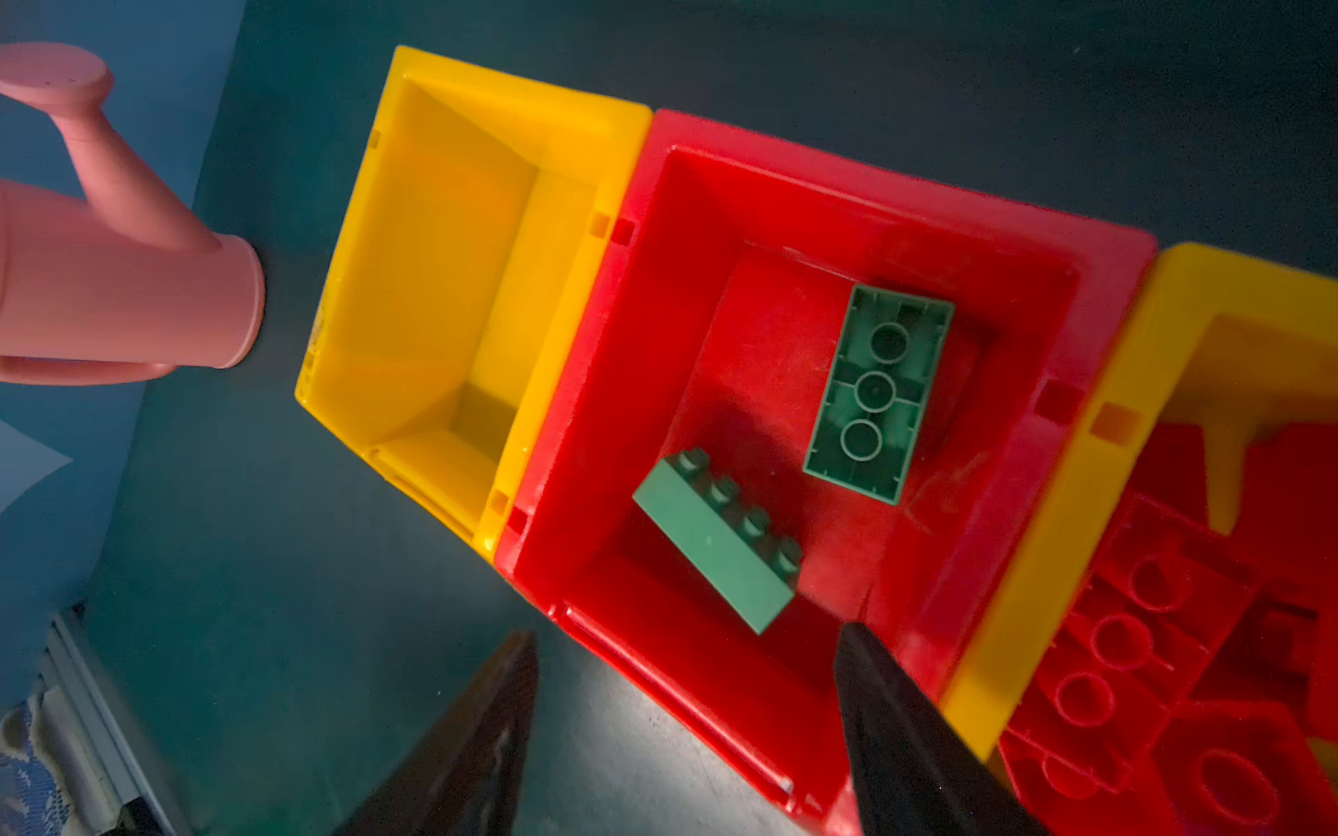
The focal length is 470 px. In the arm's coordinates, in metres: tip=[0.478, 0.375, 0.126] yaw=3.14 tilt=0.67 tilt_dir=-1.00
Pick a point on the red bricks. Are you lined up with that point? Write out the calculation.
Red bricks: at (1143, 636)
Spot straight below the gripper: (763, 584)
Gap right in the image ≈ 0.092 m
Gap up in the image ≈ 0.002 m
Image right, in the arm's axes = (cos(yaw), sin(yaw)) = (cos(3.14), sin(3.14)) = (-1.000, 0.002)
Image up, in the arm's axes = (-sin(yaw), cos(yaw)) = (-0.002, -1.000)
Move = gap right · image right + gap up · image up = 0.092 · (-1.000, 0.002) + 0.002 · (-0.002, -1.000) = (-0.092, -0.002) m
Goal = tip + move = (0.478, 0.375) + (-0.092, -0.002) = (0.386, 0.373) m
Distance to move = √((-0.092)² + (-0.002)²) = 0.092 m
Lined up (within 0.02 m)? 0.092 ≥ 0.02, so no
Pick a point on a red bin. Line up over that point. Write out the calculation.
Red bin: at (629, 363)
Spot straight below the gripper: (763, 584)
Gap right in the image ≈ -0.042 m
Gap up in the image ≈ 0.070 m
Image right, in the arm's axes = (cos(yaw), sin(yaw)) = (cos(3.14), sin(3.14)) = (-1.000, 0.002)
Image up, in the arm's axes = (-sin(yaw), cos(yaw)) = (-0.002, -1.000)
Move = gap right · image right + gap up · image up = -0.042 · (-1.000, 0.002) + 0.070 · (-0.002, -1.000) = (0.042, -0.070) m
Goal = tip + move = (0.478, 0.375) + (0.042, -0.070) = (0.520, 0.305) m
Distance to move = √(0.042² + (-0.070)²) = 0.082 m
Lined up before the move (within 0.02 m)? 0.082 ≥ 0.02, so no
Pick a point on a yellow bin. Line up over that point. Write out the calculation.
Yellow bin: at (1049, 579)
Spot straight below the gripper: (763, 584)
Gap right in the image ≈ 0.070 m
Gap up in the image ≈ 0.016 m
Image right, in the arm's axes = (cos(yaw), sin(yaw)) = (cos(3.14), sin(3.14)) = (-1.000, 0.002)
Image up, in the arm's axes = (-sin(yaw), cos(yaw)) = (-0.002, -1.000)
Move = gap right · image right + gap up · image up = 0.070 · (-1.000, 0.002) + 0.016 · (-0.002, -1.000) = (-0.070, -0.016) m
Goal = tip + move = (0.478, 0.375) + (-0.070, -0.016) = (0.408, 0.359) m
Distance to move = √((-0.070)² + (-0.016)²) = 0.072 m
Lined up before the move (within 0.02 m)? 0.072 ≥ 0.02, so no
